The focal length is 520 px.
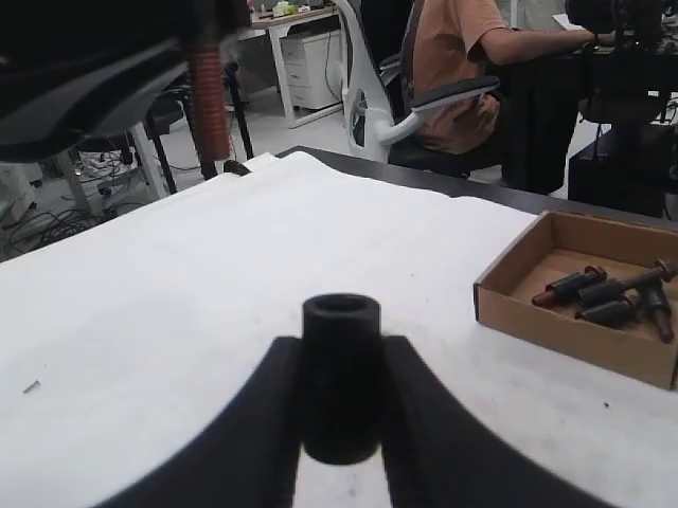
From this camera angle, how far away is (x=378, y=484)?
0.328m

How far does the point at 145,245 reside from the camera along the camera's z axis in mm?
669

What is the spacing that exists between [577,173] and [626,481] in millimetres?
1365

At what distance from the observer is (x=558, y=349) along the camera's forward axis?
40.4 cm

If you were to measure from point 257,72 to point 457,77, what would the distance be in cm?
256.2

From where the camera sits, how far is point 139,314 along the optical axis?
0.530 metres

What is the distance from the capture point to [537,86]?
4.294ft

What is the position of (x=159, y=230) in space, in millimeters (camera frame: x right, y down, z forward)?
(-242, -1, 701)

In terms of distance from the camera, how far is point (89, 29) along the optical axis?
0.449 ft

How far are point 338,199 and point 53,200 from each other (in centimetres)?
275.1

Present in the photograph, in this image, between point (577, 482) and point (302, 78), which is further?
point (302, 78)

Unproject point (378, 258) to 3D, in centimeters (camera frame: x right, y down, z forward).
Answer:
(4.2, 3.0, 55.8)

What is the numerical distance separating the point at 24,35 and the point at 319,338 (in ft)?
0.368

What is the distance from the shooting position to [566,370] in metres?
0.388

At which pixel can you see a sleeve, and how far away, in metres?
[340, 376], 0.106 metres

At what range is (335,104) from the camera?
11.289 ft

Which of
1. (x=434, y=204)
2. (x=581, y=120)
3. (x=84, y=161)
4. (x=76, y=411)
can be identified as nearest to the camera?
(x=76, y=411)

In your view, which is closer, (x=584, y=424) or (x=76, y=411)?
(x=584, y=424)
